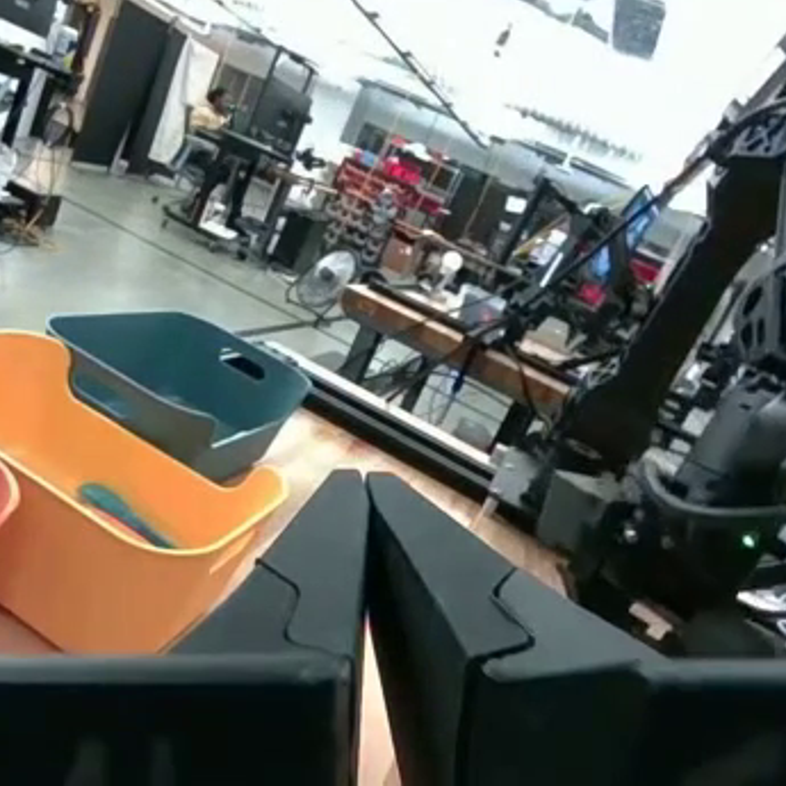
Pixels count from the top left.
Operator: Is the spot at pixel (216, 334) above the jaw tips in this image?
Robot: Yes
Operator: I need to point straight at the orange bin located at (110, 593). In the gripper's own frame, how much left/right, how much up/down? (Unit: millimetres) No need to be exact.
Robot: 93 millimeters to the left / 135 millimeters down
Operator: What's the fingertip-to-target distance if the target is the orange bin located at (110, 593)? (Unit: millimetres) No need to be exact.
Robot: About 233 millimeters
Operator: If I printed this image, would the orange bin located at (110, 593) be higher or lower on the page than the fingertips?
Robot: Lower
